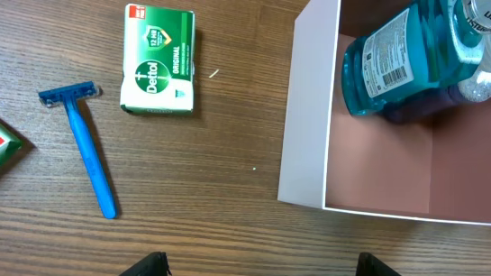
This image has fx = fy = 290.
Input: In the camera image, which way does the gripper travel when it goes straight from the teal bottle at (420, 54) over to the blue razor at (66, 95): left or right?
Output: left
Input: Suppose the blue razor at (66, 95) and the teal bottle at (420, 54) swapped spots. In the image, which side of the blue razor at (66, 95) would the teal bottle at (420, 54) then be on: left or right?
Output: left
